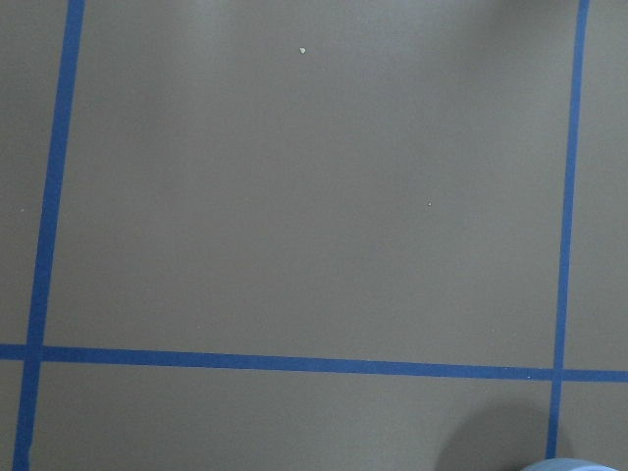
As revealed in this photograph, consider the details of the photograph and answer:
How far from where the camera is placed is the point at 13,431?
29.1 centimetres

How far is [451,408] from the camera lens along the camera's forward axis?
36.3 centimetres

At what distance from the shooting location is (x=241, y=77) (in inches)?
12.82

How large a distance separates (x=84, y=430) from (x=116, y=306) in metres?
0.084

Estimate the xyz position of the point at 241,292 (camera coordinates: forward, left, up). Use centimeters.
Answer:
(32.5, 5.2, -4.0)

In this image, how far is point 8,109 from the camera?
0.956 ft

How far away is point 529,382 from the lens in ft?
1.245

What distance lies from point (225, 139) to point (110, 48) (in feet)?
0.313

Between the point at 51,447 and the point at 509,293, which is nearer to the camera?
the point at 51,447

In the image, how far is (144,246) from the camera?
310 millimetres

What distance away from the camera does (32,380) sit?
0.965 ft

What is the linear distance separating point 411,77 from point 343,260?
0.153 metres

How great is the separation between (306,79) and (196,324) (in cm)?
19.4

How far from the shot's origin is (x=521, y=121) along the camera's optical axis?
378mm

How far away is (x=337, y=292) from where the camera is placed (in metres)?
0.342

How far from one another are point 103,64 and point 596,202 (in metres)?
0.406

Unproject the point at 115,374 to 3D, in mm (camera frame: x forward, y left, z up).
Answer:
(306, 134, -92)

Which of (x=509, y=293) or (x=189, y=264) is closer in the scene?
(x=189, y=264)

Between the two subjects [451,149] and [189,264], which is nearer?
[189,264]

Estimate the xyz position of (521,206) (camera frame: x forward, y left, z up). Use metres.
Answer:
(0.378, -0.172, 0.026)

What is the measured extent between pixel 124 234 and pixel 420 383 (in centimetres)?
24.6
